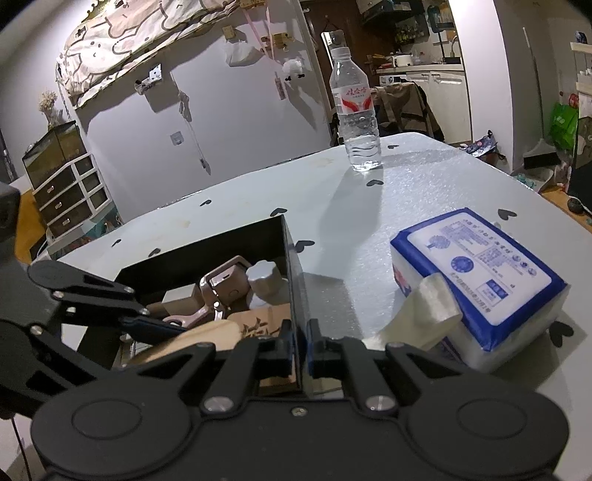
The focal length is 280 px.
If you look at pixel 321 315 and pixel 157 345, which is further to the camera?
pixel 321 315

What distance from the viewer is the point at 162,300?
0.895ft

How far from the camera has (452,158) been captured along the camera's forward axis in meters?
0.42

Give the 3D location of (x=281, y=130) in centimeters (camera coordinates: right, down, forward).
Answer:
(-8.6, -54.4, 109.6)

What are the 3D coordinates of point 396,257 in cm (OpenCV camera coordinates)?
(7.3, 0.1, 20.4)

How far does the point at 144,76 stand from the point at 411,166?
1142mm

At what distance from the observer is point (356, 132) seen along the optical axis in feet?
1.40

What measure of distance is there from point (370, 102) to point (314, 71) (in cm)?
77.1

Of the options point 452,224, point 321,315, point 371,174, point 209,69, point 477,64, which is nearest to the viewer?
point 452,224

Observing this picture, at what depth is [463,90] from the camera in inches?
53.34

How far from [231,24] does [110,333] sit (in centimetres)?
117.4

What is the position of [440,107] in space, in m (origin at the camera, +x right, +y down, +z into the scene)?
(1.075, -1.157, 1.708)

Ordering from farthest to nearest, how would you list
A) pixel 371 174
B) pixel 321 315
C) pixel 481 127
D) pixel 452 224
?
pixel 481 127 → pixel 371 174 → pixel 321 315 → pixel 452 224

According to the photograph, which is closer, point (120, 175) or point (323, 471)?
point (323, 471)

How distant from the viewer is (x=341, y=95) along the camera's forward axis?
1.282 feet

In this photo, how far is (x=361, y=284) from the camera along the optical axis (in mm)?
246

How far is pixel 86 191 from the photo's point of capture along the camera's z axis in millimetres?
936

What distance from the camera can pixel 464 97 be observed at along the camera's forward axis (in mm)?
1382

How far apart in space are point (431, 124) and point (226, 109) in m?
0.88

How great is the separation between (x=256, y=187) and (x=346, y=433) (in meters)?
0.53

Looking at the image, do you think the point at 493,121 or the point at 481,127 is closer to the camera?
the point at 493,121

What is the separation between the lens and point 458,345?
140 millimetres
